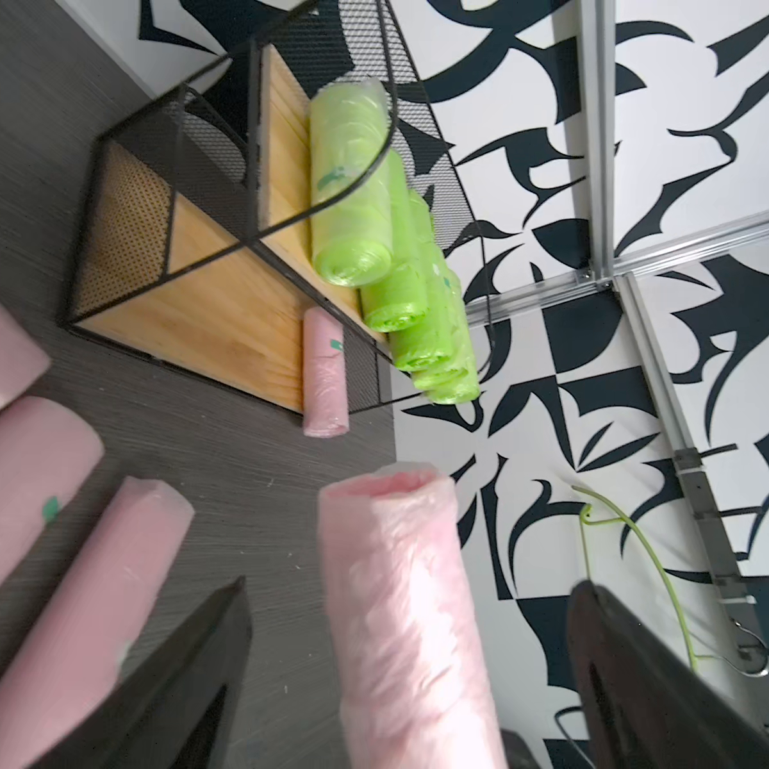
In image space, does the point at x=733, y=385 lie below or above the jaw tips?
above
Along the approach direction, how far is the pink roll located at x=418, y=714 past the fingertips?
0.013 m
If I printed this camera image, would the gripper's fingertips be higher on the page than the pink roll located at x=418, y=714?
yes
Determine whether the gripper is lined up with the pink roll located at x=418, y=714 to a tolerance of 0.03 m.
no
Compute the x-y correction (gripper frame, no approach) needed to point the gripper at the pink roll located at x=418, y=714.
right by 0.005 m, then down by 0.065 m
